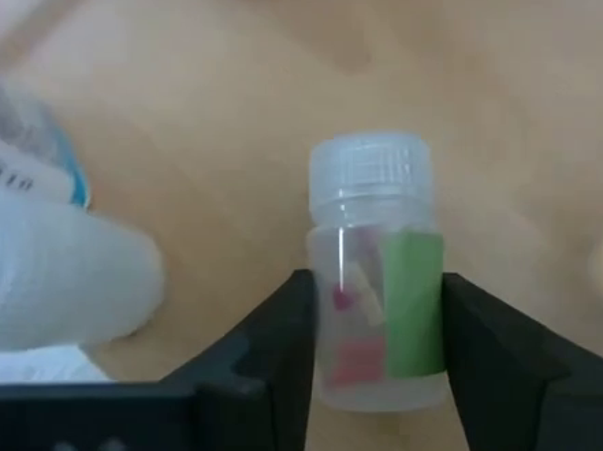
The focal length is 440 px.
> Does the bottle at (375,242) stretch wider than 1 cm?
yes
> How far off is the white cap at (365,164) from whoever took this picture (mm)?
Estimated at 106 mm.
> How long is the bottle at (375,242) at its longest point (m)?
Somewhere around 0.064 m.
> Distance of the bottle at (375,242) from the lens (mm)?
100 mm or so.
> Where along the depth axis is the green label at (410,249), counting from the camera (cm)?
10.0 cm, roughly.
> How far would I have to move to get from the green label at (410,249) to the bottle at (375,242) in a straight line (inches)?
The distance is about 0.3 in.
